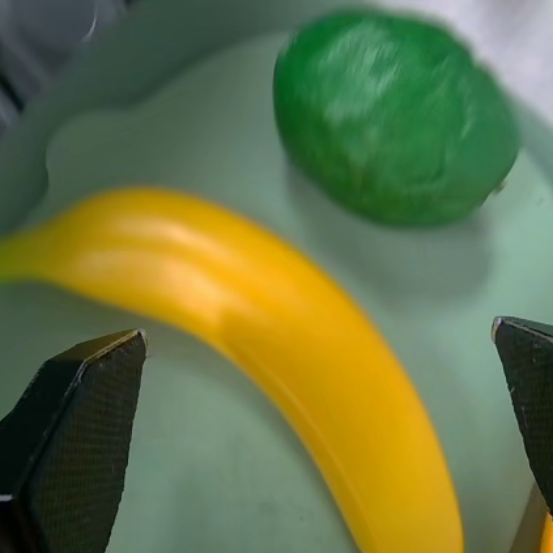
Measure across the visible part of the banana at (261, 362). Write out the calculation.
Physical span ≈ 13.5 cm
Edge pixels: (67, 212), (458, 514)
Apparent span = √((458 - 67)² + (514 - 212)²) = 494 px
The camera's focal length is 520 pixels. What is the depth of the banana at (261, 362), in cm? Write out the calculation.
Distance = focal length · physical span / apparent span = 520 · 13.5 / 494 = 14.2 cm
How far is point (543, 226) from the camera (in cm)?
18.3
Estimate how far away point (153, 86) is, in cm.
17.0
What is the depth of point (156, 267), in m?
0.135
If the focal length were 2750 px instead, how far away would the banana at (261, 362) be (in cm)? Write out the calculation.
Distance = focal length · physical span / apparent span = 2750 · 13.5 / 494 = 75.2 cm
